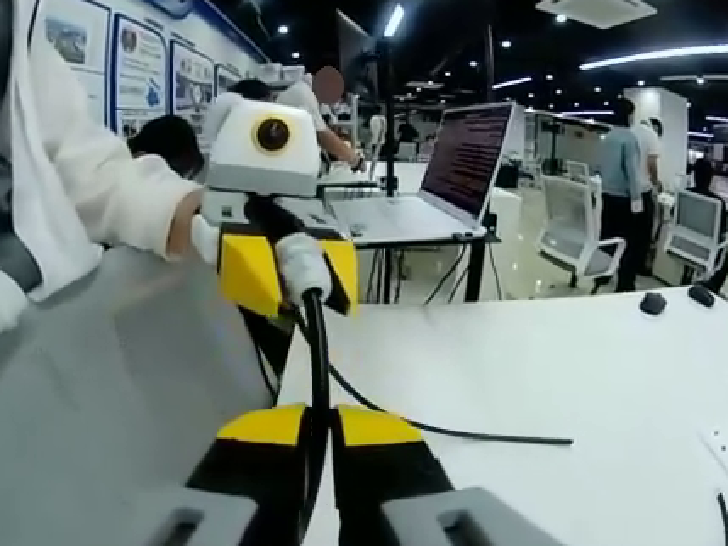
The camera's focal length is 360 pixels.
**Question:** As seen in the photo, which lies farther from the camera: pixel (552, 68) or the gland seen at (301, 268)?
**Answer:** Pixel (552, 68) is more distant.

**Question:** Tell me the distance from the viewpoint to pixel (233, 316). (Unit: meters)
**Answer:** Around 0.412 meters.

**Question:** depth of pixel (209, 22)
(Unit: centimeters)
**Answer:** Close to 262.2 centimeters.

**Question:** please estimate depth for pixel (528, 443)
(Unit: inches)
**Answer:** Close to 14.0 inches.

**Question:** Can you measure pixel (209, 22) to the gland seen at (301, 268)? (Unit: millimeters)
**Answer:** Looks like 3760 millimeters.

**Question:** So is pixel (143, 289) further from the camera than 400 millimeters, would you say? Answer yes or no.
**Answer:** no

